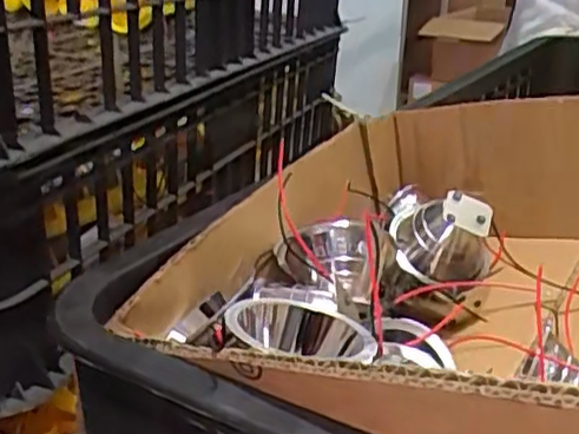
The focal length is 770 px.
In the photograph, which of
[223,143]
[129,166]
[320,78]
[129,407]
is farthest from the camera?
[320,78]

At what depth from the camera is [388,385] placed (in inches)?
7.04

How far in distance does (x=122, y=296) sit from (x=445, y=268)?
0.436 ft

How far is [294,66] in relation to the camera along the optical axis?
0.680 metres

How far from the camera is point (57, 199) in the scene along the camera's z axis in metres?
0.435

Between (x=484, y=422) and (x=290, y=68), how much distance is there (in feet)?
1.794

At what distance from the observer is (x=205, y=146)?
1.895 ft

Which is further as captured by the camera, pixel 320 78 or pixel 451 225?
pixel 320 78

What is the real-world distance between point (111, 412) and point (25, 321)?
18.3 centimetres

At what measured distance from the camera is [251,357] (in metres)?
0.206

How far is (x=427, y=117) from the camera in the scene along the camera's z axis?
1.291 feet

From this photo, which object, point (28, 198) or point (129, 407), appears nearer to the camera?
point (129, 407)

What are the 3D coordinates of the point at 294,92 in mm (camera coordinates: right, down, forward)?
(4, -113, 703)

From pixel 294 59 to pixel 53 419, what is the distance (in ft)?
1.189

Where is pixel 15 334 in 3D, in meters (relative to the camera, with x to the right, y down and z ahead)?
(-0.143, 0.061, 0.408)

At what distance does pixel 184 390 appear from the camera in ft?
0.690

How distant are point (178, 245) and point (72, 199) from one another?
164 mm

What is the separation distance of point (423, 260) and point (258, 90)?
0.346m

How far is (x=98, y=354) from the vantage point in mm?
226

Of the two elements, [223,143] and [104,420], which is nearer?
[104,420]

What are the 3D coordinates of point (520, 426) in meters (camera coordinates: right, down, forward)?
(0.049, 0.045, 0.163)

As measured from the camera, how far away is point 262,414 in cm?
20.2

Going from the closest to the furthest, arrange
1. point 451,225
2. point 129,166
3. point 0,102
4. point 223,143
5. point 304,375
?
point 304,375, point 451,225, point 0,102, point 129,166, point 223,143
